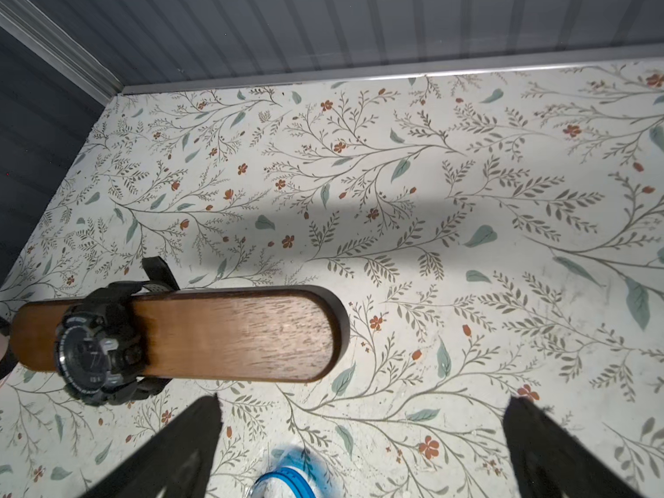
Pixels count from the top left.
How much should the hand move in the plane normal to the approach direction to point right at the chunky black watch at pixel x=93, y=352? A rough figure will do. The alignment correction needed for the chunky black watch at pixel x=93, y=352 in the gripper's own frame is 155 mm to the left and 38 mm down.
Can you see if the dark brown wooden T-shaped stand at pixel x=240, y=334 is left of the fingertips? Yep
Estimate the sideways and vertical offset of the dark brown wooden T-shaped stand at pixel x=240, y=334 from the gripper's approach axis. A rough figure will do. To center the dark brown wooden T-shaped stand at pixel x=240, y=334 on the tool axis, the gripper moves 68 mm to the left and 21 mm down.
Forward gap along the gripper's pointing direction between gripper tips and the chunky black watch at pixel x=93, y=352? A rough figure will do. The chunky black watch at pixel x=93, y=352 lies ahead of the gripper tips, along the gripper axis, by 61 mm.
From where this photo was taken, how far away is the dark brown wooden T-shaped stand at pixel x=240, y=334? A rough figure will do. From the viewpoint of this photo, the dark brown wooden T-shaped stand at pixel x=240, y=334 is 157 mm away.
